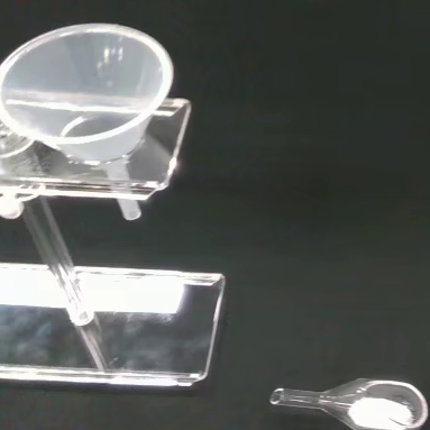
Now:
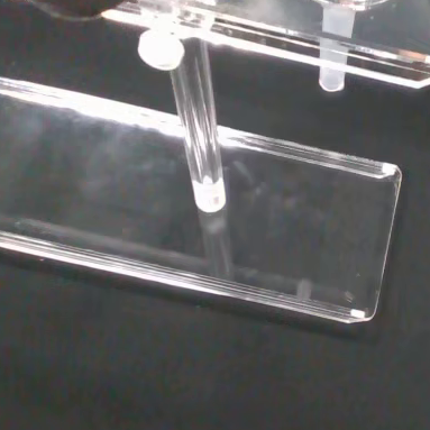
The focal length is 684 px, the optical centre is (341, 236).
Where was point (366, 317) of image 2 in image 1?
[200, 376]
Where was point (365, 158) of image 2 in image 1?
[199, 273]
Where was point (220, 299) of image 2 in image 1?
[92, 384]
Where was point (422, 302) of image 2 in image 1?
[243, 361]
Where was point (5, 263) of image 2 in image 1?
out of view
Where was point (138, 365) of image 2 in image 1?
out of view
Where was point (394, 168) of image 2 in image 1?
[220, 276]
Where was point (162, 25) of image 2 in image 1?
[11, 191]
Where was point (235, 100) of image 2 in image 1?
[100, 248]
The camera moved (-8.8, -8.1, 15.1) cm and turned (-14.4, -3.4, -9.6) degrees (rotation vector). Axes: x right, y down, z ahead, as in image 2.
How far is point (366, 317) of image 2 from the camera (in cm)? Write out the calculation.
In image 1: (200, 376)
Lens distortion: small
With the camera's turn undone = (200, 376) rotated by (14.4, 3.4, 9.6) degrees = (237, 181)
Shift in y = 181 − 317 = -136 px
Pixels from centre = 181 − 236 = -55 px
Depth = (focal length × move down − pixels from centre × move ahead) / shift = (684 × (-8.1) − (-55) × 15.1) / (-136) = (-5540.4 − (-830.5)) / (-136) = -4709.9 / (-136) = 34.6 cm
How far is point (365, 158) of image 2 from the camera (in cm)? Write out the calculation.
In image 1: (199, 273)
Lens distortion: small
With the camera's turn undone = (199, 273) rotated by (14.4, 3.4, 9.6) degrees = (249, 79)
Shift in x = 249 − 365 = -116 px
Pixels from centre = 249 − 341 = -92 px
Depth = (focal length × move right − pixels from centre × move ahead) / shift = (684 × (-8.8) − (-92) × 15.1) / (-116) = (-6019.2 − (-1389.2)) / (-116) = -4630 / (-116) = 39.9 cm
